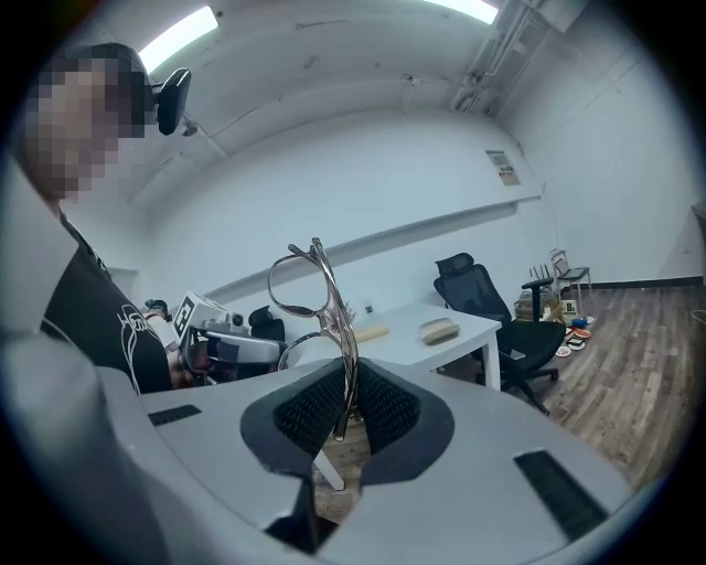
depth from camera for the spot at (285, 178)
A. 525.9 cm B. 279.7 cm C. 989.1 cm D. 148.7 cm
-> D
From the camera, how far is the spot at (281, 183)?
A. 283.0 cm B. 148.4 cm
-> B
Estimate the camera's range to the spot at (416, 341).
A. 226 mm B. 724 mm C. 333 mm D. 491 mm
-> B
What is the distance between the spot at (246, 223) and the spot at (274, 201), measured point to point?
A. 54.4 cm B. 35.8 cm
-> B
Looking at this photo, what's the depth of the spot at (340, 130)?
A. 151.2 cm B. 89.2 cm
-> A
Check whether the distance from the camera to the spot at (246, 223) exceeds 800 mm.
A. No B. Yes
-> B
